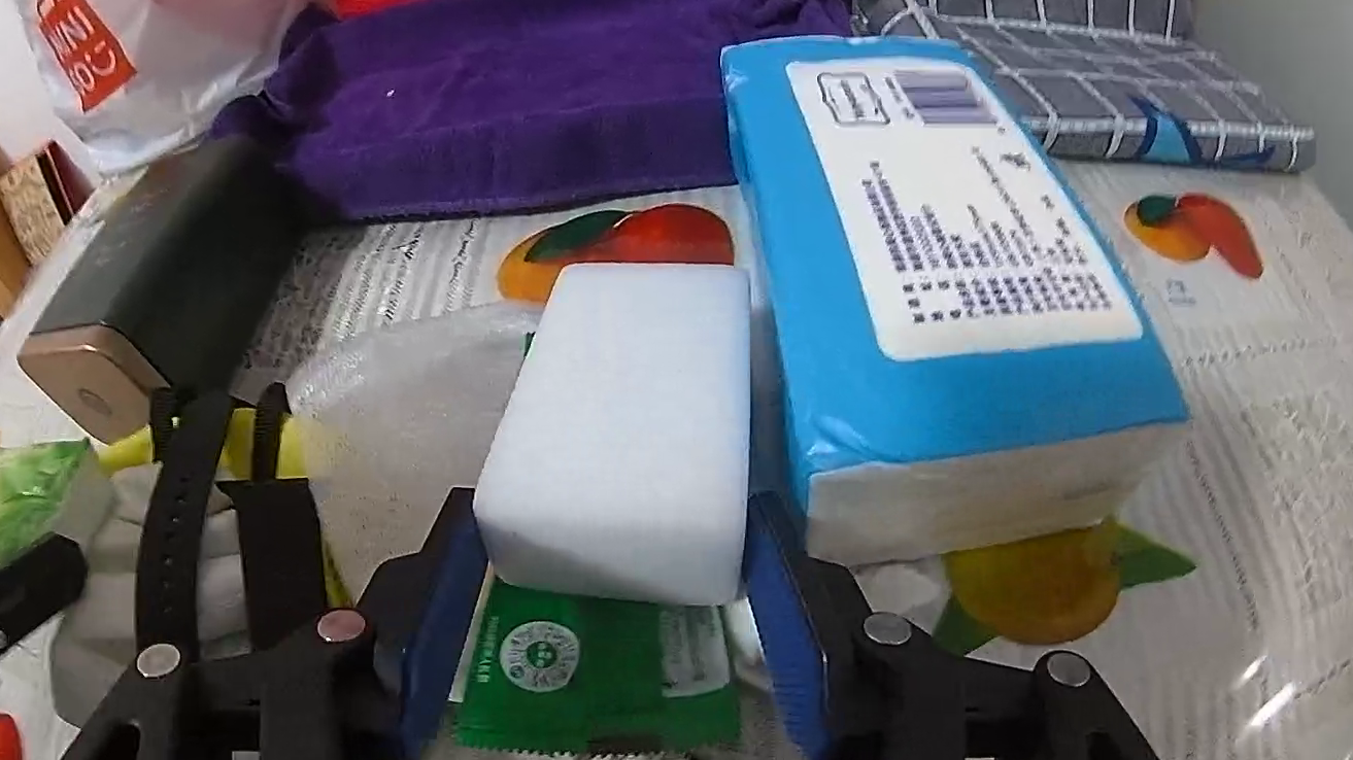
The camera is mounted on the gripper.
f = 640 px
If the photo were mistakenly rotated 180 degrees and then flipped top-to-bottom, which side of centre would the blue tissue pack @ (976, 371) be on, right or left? left
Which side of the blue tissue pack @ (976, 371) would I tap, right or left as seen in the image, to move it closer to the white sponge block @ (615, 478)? right
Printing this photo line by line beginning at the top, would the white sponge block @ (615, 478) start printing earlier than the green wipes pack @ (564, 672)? yes
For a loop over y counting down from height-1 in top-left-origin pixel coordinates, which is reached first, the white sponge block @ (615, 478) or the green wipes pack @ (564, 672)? the green wipes pack
